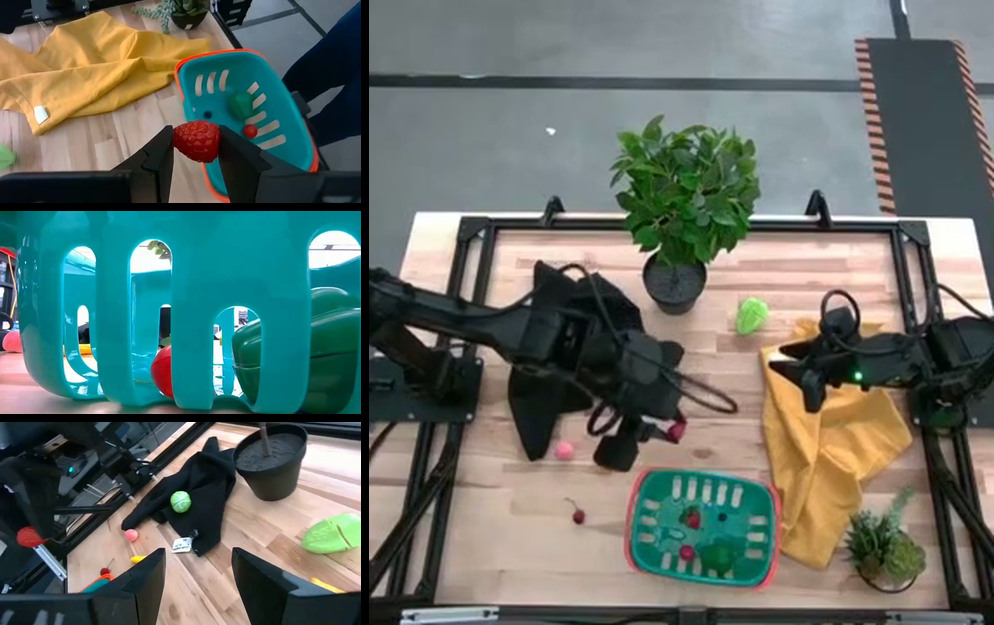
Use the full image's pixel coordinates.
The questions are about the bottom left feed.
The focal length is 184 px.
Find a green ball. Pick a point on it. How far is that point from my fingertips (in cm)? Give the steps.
Where the fingertips would meet: pixel (201, 555), depth ≈ 10.9 cm
Green ball: pixel (180, 501), depth ≈ 44.3 cm
Forward = object depth - fingertip depth = 44.3 - 10.9 = 33.4 cm
Right of the fingertips ≈ -1.8 cm
Down from the fingertips ≈ -7.2 cm
Distance = √(forward² + right² + down²) = √(33.4² + (-1.8)² + (-7.2)²) = 34.2 cm
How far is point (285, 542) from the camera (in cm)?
30.5
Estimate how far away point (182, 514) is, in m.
0.457
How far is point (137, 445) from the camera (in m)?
3.537
